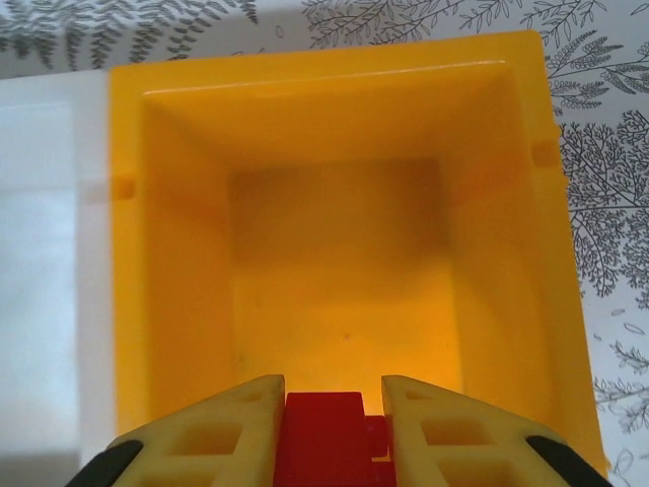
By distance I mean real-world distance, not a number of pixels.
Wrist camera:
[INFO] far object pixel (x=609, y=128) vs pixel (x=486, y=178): pixel (x=609, y=128)
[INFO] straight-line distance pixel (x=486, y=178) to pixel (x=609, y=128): 0.100 meters
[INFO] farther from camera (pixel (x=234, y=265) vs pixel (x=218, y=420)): pixel (x=234, y=265)
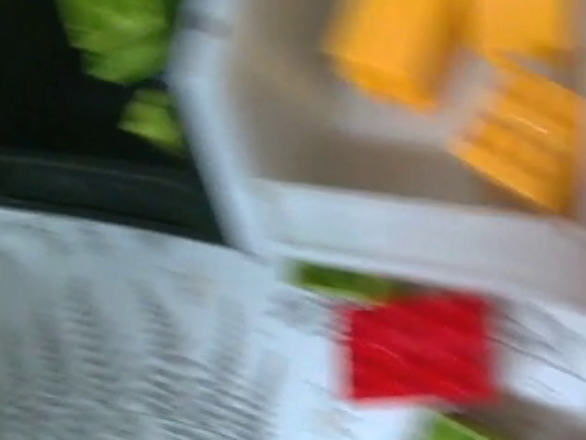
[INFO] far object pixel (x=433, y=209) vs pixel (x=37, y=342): pixel (x=37, y=342)
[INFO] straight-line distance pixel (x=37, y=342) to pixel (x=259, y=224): 0.134 meters
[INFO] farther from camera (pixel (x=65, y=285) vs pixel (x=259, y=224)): pixel (x=65, y=285)
